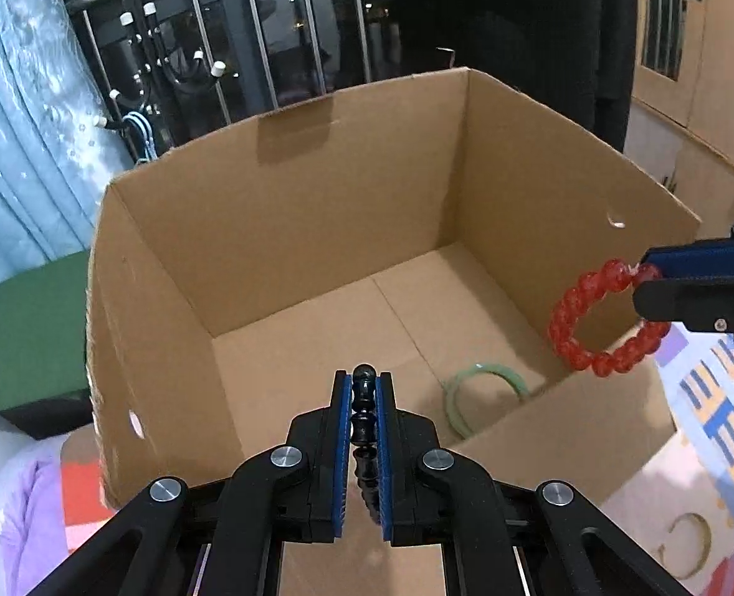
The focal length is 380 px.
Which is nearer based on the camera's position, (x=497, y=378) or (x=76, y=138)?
(x=497, y=378)

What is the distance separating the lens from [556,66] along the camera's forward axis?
0.508 metres

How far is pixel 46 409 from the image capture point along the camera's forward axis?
0.513m

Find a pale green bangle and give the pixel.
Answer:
(481,389)

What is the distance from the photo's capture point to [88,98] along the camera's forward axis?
525 millimetres

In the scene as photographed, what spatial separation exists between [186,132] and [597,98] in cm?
74.1

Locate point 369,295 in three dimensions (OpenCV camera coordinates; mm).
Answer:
(2, -3, 404)

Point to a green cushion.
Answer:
(17,352)

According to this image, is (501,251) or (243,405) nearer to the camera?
(243,405)

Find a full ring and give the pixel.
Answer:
(603, 321)

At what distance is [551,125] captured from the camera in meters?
0.232

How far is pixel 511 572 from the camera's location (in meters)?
0.047

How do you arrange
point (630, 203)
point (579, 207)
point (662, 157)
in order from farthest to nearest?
point (662, 157) → point (579, 207) → point (630, 203)

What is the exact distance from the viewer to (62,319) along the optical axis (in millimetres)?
550

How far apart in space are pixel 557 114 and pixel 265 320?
332 millimetres

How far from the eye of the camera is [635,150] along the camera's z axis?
118.5 centimetres

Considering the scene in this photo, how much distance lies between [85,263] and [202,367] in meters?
0.551

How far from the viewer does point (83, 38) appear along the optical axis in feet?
1.704

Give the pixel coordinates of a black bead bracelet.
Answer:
(364, 433)

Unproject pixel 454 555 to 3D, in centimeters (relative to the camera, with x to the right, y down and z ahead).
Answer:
(1.6, 4.5, 5.6)

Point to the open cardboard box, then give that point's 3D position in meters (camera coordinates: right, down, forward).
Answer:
[491, 152], at (0.111, -0.129, 0.312)

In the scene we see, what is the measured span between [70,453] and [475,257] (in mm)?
515
